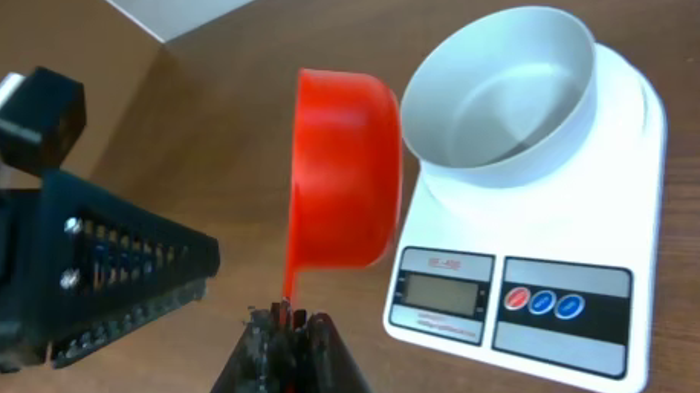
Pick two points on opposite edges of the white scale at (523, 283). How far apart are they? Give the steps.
True size ~ 14.4 cm
Edge pixels: (421, 174), (657, 233)
Size in the image = sqrt((657 - 421)**2 + (233 - 174)**2) = 243 px
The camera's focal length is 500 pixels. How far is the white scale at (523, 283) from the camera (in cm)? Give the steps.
Distance = focal length * true size / size in the image = 500 * 14.4 / 243 = 29.6 cm
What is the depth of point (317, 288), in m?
0.419
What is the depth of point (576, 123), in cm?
26.1
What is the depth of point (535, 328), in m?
0.275
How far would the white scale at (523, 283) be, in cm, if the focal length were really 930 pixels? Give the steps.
Distance = focal length * true size / size in the image = 930 * 14.4 / 243 = 55.1 cm
